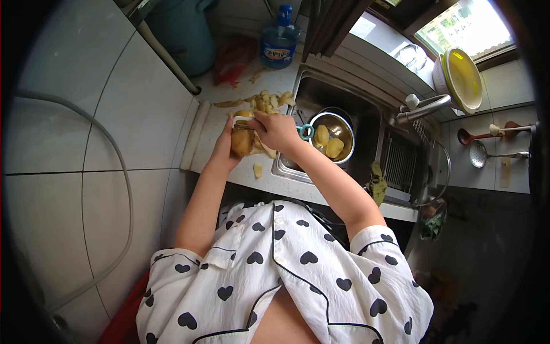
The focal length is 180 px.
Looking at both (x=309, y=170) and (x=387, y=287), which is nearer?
(x=387, y=287)

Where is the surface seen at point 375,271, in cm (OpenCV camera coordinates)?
(14.0, 13.9, 17.4)

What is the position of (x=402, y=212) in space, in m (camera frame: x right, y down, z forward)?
(0.570, 0.197, 0.590)

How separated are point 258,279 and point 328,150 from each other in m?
0.624

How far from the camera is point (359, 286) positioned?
16.0 centimetres

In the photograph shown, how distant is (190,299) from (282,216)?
0.731 feet

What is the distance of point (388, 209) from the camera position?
58.3 centimetres

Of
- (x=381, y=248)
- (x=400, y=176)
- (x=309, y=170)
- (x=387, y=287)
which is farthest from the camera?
(x=400, y=176)

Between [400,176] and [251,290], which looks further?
[400,176]

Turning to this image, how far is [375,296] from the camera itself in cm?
13.4

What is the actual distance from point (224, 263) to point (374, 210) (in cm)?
26.9

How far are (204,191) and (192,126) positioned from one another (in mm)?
251

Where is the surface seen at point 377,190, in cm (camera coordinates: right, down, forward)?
(41.2, 8.7, 58.6)

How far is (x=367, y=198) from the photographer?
287 mm

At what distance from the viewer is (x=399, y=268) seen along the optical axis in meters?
0.160

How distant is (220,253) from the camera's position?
23.5 cm

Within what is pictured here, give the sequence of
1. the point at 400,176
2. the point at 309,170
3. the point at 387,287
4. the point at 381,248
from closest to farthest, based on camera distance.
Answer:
1. the point at 387,287
2. the point at 381,248
3. the point at 309,170
4. the point at 400,176

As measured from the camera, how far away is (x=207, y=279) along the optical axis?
190 millimetres

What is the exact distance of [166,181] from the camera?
0.423 metres

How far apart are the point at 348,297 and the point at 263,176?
438 millimetres

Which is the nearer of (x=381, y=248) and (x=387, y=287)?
(x=387, y=287)

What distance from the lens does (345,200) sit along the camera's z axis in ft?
0.984

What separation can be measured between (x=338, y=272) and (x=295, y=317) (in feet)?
0.278
